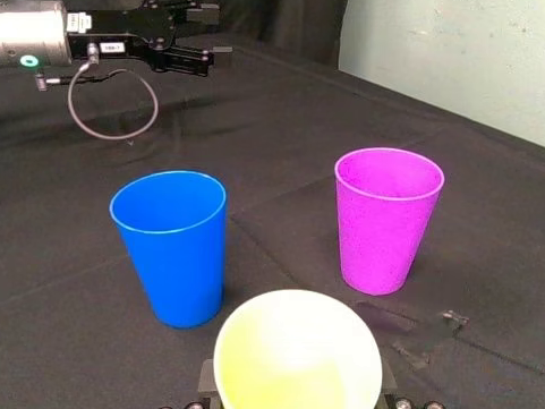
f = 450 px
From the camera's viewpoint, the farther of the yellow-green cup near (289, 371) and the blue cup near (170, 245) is the blue cup.
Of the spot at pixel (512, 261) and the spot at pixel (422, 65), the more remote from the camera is the spot at pixel (422, 65).
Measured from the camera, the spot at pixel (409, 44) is 35.7 inches away.
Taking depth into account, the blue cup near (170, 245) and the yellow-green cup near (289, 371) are 3.5 inches apart.
